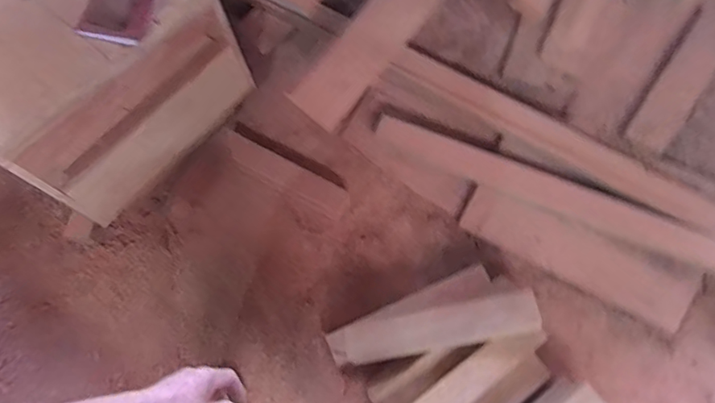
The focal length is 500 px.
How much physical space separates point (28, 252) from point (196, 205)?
19.37 inches

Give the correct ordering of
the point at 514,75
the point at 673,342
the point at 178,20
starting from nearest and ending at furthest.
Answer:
the point at 178,20
the point at 673,342
the point at 514,75

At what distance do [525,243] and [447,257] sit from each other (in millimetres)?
216

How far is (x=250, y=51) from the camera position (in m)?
1.529

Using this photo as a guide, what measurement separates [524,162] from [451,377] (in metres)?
0.627

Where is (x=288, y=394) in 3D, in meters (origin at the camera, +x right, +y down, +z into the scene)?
(-0.176, 0.493, 1.281)

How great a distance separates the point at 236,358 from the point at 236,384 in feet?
2.314

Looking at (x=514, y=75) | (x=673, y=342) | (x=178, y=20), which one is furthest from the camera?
(x=514, y=75)

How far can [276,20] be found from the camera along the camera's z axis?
4.912 feet

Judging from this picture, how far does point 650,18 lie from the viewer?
1318mm

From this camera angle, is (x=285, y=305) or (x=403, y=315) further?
(x=285, y=305)

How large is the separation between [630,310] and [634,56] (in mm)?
671

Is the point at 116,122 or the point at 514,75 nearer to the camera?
the point at 116,122

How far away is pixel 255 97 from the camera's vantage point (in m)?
1.529

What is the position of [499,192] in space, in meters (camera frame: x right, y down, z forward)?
(0.394, -0.026, 1.390)

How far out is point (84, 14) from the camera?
3.574 ft

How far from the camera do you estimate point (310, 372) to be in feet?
4.255

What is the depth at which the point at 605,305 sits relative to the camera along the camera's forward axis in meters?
1.284

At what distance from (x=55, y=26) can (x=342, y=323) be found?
964 mm

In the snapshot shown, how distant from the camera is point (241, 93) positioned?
4.830ft

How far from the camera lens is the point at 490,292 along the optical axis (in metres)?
1.199

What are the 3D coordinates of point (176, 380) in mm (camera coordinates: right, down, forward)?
(-214, 212, 592)

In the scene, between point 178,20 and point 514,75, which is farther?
point 514,75
